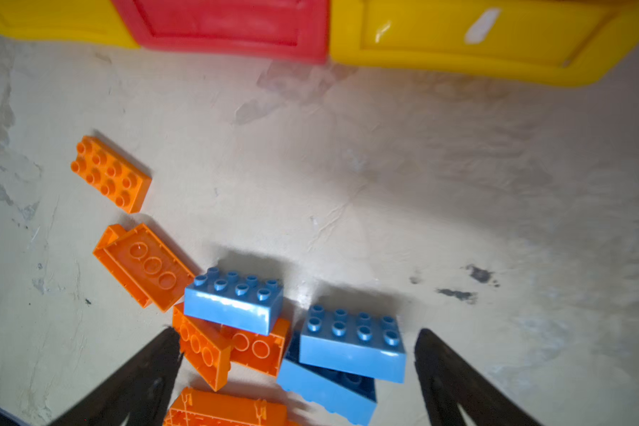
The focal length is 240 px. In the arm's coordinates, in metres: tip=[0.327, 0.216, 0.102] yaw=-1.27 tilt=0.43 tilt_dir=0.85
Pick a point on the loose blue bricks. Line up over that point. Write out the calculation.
Loose blue bricks: pixel (234, 300)
Where the gripper would land: (322, 272)
Error right in the image ~ -0.055 m
Error up in the image ~ -0.012 m
Image right, in the arm's axes = (cos(yaw), sin(yaw)) = (cos(-1.27), sin(-1.27)) = (0.296, -0.955)
Image up, in the arm's axes = (-sin(yaw), cos(yaw)) = (0.955, 0.296)
Move = error right * image right + error up * image up = -0.055 * (0.296, -0.955) + (-0.012) * (0.955, 0.296) = (-0.028, 0.049) m
Target = tip + move = (0.327, 0.216) + (-0.028, 0.049) = (0.299, 0.265) m
Length of the move = sqrt((-0.028)**2 + 0.049**2) = 0.056 m
Lined up to begin with (within 0.02 m)? 0.056 >= 0.02, so no
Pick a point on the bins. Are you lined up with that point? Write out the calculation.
Bins: pixel (232, 33)
Where the gripper would land: (322, 272)
Error right in the image ~ -0.044 m
Error up in the image ~ 0.137 m
Image right, in the arm's axes = (cos(yaw), sin(yaw)) = (cos(-1.27), sin(-1.27)) = (0.296, -0.955)
Image up, in the arm's axes = (-sin(yaw), cos(yaw)) = (0.955, 0.296)
Move = error right * image right + error up * image up = -0.044 * (0.296, -0.955) + 0.137 * (0.955, 0.296) = (0.118, 0.083) m
Target = tip + move = (0.327, 0.216) + (0.118, 0.083) = (0.445, 0.299) m
Length of the move = sqrt(0.118**2 + 0.083**2) = 0.144 m
Lined up (within 0.02 m)? 0.144 >= 0.02, so no
